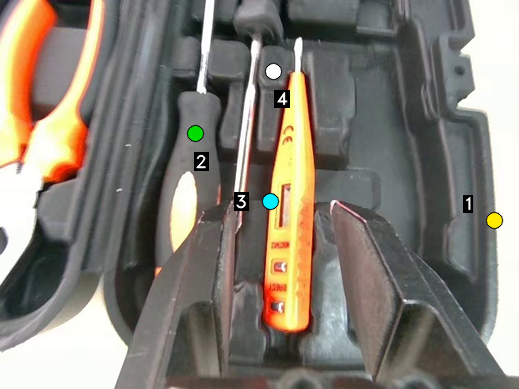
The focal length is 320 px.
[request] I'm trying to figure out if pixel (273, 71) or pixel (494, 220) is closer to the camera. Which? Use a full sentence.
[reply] Comparing pixel (273, 71) and pixel (494, 220), the smaller distance from the camera belongs to pixel (494, 220).
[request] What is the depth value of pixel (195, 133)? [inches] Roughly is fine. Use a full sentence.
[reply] Relative to the camera, pixel (195, 133) sits at a depth of 5 inches.
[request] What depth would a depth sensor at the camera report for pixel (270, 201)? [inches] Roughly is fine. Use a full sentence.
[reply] The scene depth at pixel (270, 201) is 5 inches.
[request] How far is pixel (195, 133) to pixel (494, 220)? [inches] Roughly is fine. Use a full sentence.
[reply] Taking depth into account, pixel (195, 133) and pixel (494, 220) are 5 inches apart.
